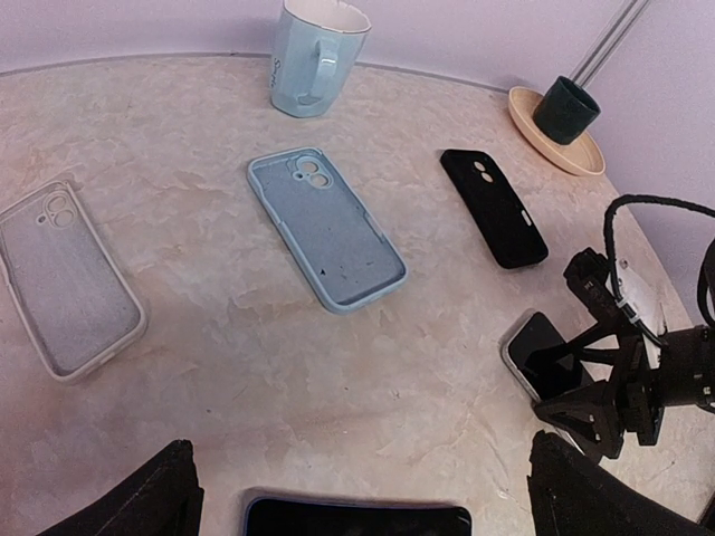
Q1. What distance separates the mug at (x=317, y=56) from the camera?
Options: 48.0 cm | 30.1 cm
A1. 30.1 cm

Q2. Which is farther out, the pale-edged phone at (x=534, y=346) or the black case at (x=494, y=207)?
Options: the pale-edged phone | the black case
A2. the black case

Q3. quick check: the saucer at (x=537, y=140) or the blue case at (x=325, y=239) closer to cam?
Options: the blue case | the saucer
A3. the blue case

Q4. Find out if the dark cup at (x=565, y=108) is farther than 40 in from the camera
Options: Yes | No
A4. No

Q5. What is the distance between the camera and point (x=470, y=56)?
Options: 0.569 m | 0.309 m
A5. 0.569 m

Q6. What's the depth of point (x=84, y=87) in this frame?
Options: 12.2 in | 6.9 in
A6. 12.2 in

